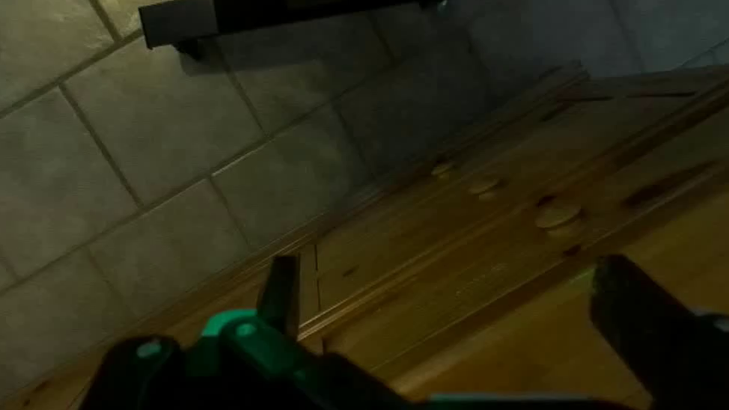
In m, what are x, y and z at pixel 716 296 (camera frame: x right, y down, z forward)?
(0.214, 0.056, 0.342)

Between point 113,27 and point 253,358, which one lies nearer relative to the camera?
point 253,358

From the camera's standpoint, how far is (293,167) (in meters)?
1.080

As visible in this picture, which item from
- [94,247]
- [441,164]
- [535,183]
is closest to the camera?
[535,183]

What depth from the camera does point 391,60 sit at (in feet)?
3.462

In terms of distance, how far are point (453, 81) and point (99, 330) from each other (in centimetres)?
89.2

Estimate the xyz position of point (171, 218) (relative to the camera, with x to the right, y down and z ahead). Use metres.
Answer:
(-0.390, 0.027, 1.092)

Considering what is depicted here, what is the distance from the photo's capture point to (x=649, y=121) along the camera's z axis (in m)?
0.600

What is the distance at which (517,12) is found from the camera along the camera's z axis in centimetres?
105.3

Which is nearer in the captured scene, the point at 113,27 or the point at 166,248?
the point at 113,27

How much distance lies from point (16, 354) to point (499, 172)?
107.3cm

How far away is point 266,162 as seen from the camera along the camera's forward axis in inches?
42.34

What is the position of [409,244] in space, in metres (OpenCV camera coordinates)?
(0.054, 0.048, 0.668)

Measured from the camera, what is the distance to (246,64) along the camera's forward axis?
1039mm

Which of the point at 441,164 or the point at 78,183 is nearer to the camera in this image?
the point at 441,164

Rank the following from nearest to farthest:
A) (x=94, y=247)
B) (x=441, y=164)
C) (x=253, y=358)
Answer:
(x=253, y=358) < (x=441, y=164) < (x=94, y=247)

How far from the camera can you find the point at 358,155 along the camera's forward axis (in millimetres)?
1083

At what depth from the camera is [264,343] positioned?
0.364ft

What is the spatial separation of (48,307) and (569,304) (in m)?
1.130

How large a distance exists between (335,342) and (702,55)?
97.6cm

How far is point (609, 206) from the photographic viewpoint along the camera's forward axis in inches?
18.51

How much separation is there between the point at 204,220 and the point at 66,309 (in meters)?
0.358

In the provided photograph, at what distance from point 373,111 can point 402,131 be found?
6.9 cm
